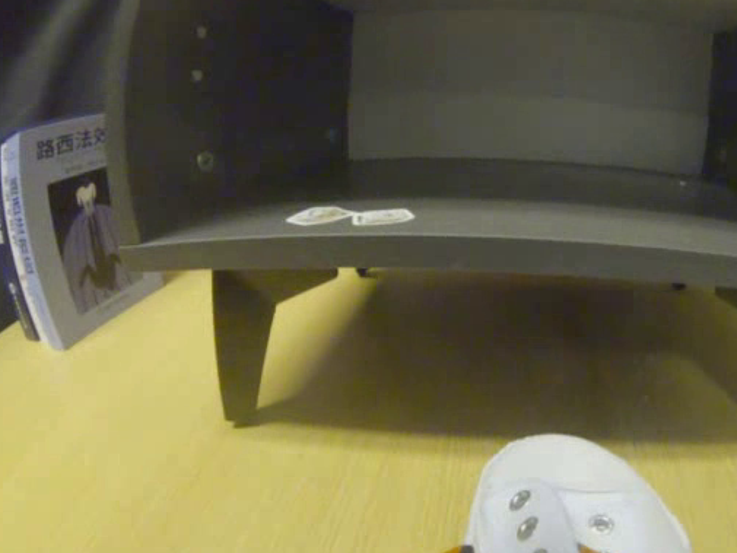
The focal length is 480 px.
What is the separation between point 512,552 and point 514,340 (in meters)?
0.214

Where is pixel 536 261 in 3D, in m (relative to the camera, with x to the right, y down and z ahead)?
(0.059, -0.007, 0.164)

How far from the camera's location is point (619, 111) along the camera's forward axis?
37.4 cm

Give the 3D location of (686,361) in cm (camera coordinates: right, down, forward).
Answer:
(20.4, 5.8, 25.5)

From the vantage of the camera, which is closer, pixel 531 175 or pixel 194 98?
pixel 194 98

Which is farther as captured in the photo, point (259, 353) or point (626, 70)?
point (626, 70)

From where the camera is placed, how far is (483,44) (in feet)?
1.262

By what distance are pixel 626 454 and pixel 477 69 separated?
38.3 centimetres

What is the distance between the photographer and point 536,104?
397 mm

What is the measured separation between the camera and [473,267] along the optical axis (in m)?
0.171

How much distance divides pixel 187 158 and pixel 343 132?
0.754 feet

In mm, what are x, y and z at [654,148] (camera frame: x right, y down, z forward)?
(249, -152, 376)

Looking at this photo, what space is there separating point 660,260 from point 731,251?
0.105 feet

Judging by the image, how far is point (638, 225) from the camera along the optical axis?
179mm

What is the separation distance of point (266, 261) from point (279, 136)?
172 millimetres

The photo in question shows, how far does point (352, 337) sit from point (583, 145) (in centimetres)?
28.4

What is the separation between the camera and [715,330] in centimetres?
28.4

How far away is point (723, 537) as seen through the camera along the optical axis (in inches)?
5.13

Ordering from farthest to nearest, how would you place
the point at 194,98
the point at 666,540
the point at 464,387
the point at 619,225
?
the point at 464,387, the point at 194,98, the point at 619,225, the point at 666,540

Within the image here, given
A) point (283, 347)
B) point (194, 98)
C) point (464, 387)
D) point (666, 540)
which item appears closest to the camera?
point (666, 540)

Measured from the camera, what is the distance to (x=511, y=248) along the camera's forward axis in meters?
0.166

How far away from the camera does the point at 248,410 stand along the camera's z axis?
269 millimetres

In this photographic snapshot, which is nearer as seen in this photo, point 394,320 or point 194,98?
point 194,98
